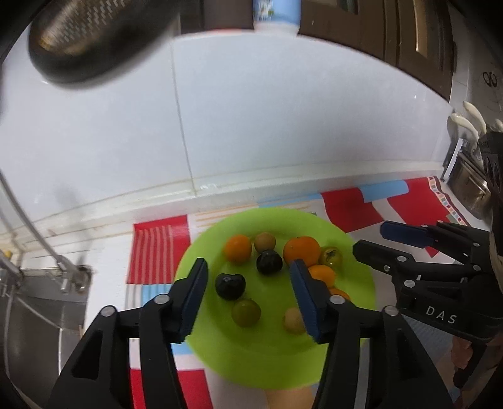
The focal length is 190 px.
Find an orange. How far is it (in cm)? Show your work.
Location: (304, 247)
Opposite edges: (283, 248), (320, 253)
Size in pixels = √((320 − 283)² + (253 − 248)²) = 37 px
Physical size ≈ 4.0 cm
Depth = focal length × physical size ÷ size in pixels = 190 × 4.0 ÷ 37 = 20.5 cm
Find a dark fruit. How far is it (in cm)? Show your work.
Location: (229, 286)
Opposite edges: (215, 286), (245, 287)
Size in pixels = √((245 − 215)² + (287 − 286)²) = 30 px
Physical size ≈ 2.9 cm
Depth = focal length × physical size ÷ size in pixels = 190 × 2.9 ÷ 30 = 18.4 cm
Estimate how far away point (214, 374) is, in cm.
13.1
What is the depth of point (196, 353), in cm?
13.2
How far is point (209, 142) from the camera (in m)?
0.22
